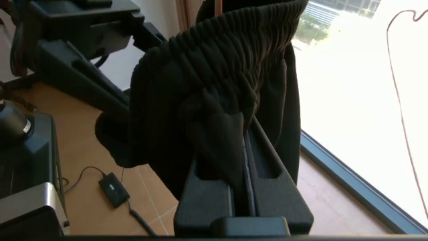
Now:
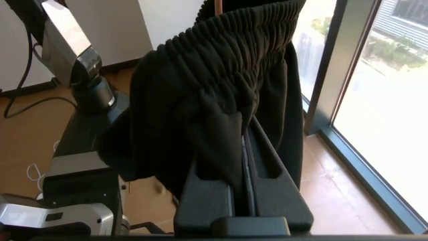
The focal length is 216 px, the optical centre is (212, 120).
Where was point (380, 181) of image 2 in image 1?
[313, 141]
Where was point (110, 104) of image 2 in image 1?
[25, 131]
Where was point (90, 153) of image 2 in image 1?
[11, 197]
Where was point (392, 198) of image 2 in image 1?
[324, 153]
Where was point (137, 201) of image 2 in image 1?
[90, 225]
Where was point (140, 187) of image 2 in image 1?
[90, 209]
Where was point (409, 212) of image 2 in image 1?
[337, 161]
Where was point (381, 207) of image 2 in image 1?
[317, 163]
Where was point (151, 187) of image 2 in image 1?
[103, 205]
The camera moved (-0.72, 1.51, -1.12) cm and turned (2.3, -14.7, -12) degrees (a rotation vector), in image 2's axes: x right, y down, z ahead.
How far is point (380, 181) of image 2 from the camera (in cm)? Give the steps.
In image 1: (313, 141)
Lens distortion: small
Corrected for the turn = (313, 141) rotated by (-2.3, 14.7, 12) degrees = (383, 185)
Shift in y = 185 - 181 = 4 px, too small to triangulate
Depth by eye ≈ 115.4 cm
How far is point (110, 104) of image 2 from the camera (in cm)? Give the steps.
In image 1: (25, 131)
Lens distortion: small
Corrected for the turn = (25, 131) rotated by (-2.3, 14.7, 12) degrees = (106, 109)
Shift in y = 109 - 104 = 5 px, too small to triangulate
Depth by eye ≈ 55.2 cm
